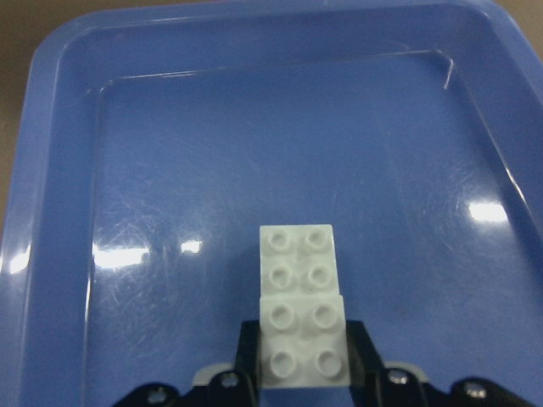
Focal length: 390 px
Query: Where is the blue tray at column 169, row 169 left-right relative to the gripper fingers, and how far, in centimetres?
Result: Left by 6.7 centimetres
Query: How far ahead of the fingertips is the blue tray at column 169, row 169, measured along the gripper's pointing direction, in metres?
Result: 0.055 metres
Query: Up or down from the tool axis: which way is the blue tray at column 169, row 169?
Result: Up
